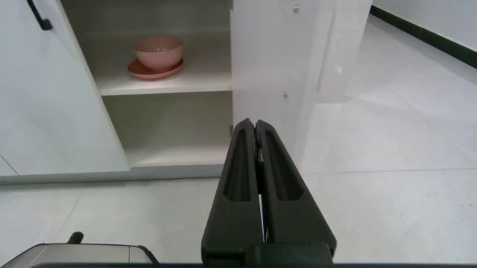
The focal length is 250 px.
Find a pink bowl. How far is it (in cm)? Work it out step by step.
Position in the image: (154, 56)
Edges: (137, 55), (182, 53)
Apparent size = √((182 - 137)² + (55 - 53)²) = 45 px
Real size ≈ 12.5 cm
Depth = focal length × real size / apparent size = 250 × 12.5 / 45 = 69.4 cm
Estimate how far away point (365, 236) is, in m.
0.77
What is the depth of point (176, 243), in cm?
75.8
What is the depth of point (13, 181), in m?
0.92
